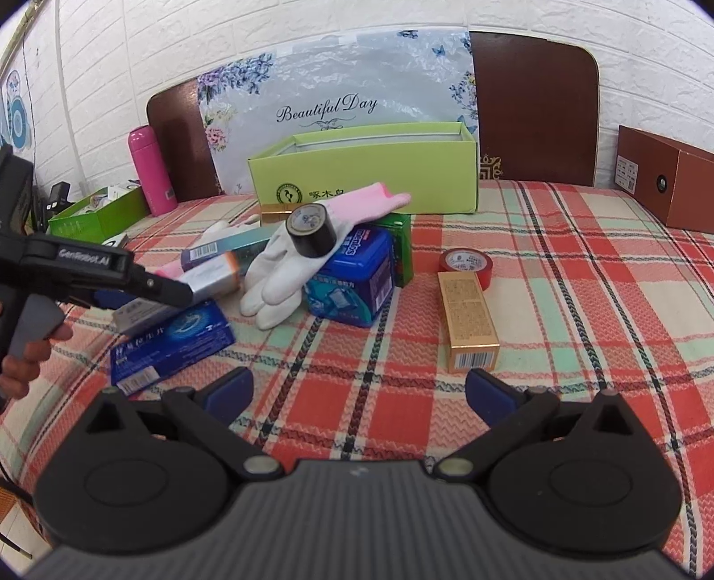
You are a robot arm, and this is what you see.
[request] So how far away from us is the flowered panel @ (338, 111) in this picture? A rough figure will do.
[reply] Approximately 0.48 metres
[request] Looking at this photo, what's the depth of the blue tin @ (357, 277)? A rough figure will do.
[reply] Approximately 0.22 metres
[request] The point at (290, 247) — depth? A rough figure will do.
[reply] Approximately 0.28 metres
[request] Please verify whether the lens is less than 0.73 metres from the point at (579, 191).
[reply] Yep
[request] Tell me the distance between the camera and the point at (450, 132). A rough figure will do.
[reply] Approximately 0.45 metres
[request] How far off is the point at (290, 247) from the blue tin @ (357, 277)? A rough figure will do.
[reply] Approximately 0.09 metres
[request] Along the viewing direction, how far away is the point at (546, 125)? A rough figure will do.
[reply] Approximately 0.41 metres
